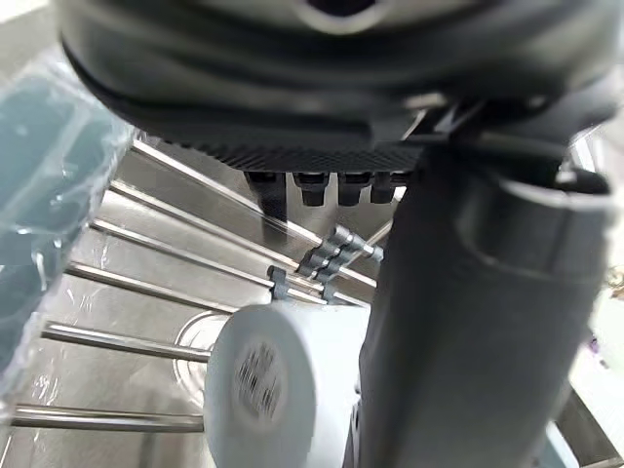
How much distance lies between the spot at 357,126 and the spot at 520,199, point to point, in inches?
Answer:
1.2 inches
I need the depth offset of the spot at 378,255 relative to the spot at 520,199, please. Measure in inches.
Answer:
9.1 inches
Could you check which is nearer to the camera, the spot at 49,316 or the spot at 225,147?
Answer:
The spot at 225,147
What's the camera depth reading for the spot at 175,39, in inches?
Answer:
1.7 inches
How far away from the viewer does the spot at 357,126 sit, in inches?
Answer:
2.2 inches
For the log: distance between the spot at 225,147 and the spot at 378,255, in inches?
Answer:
8.8 inches
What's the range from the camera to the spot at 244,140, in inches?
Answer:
2.4 inches
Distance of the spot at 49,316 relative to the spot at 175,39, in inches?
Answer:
5.5 inches
